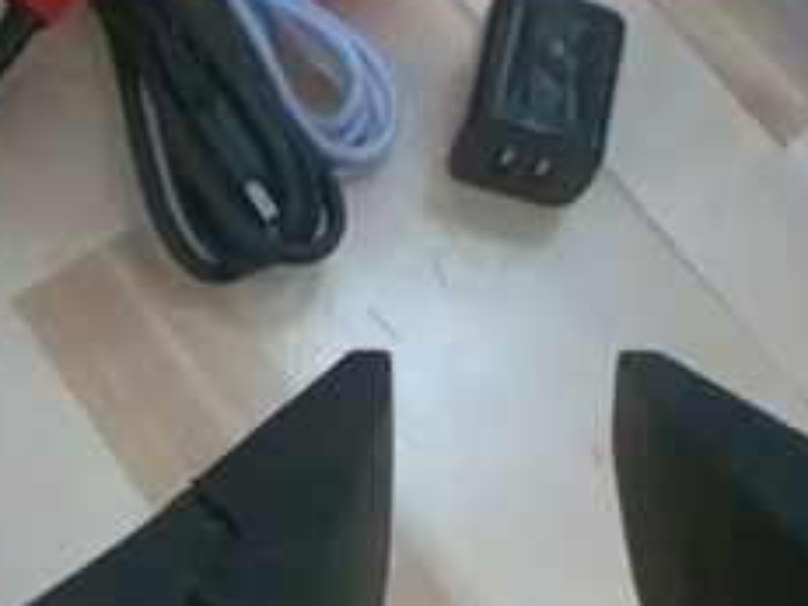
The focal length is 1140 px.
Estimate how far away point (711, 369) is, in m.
0.263
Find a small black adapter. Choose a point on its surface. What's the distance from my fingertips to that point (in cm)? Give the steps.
Where the fingertips would meet: at (510, 392), depth ≈ 10.9 cm
Small black adapter: at (540, 117), depth ≈ 24.5 cm
Forward = object depth - fingertip depth = 24.5 - 10.9 = 13.6 cm
Right of the fingertips ≈ 2.0 cm
Down from the fingertips ≈ -3.6 cm
Total distance = sqrt(forward^2 + right^2 + down^2) = sqrt(13.6^2 + 2.0^2 + (-3.6)^2) = 14.2 cm
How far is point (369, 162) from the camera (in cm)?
26.4
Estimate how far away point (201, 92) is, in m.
0.243
